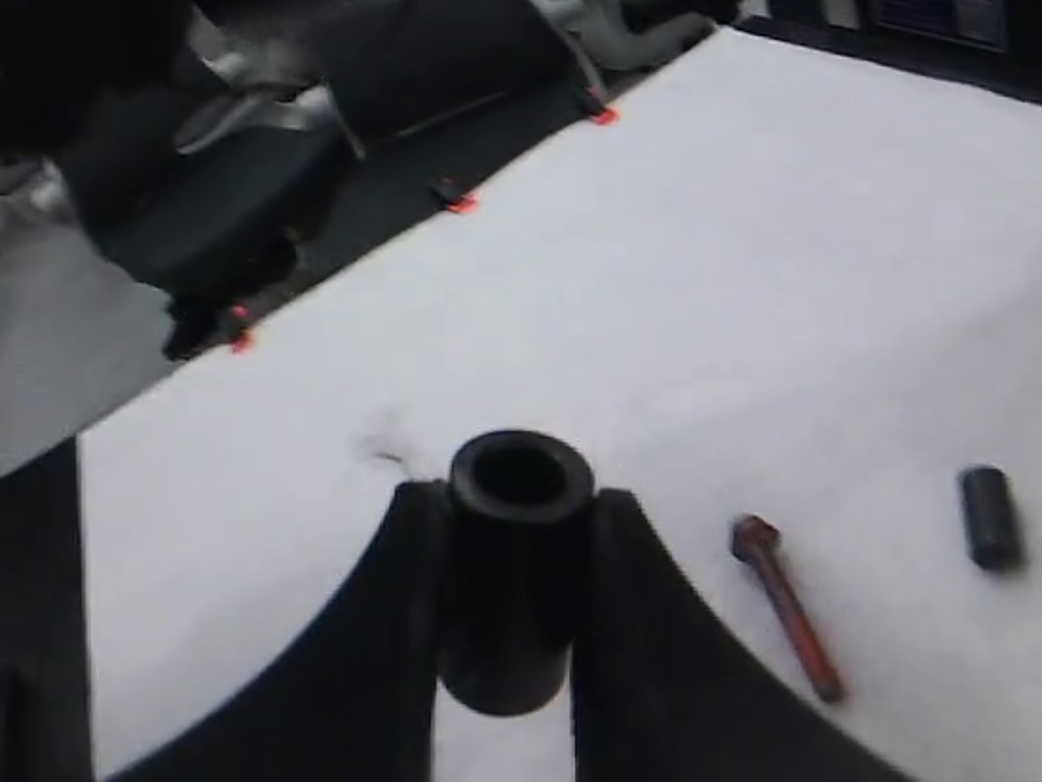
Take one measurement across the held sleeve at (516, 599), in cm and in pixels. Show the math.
Real size ≈ 3.6 cm
Opposite edges: (512, 717), (524, 430)
Size in the image = √((524 - 512)² + (717 - 430)²) = 287 px
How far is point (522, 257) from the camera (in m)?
0.634
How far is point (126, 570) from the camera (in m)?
0.549
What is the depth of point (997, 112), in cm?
53.0
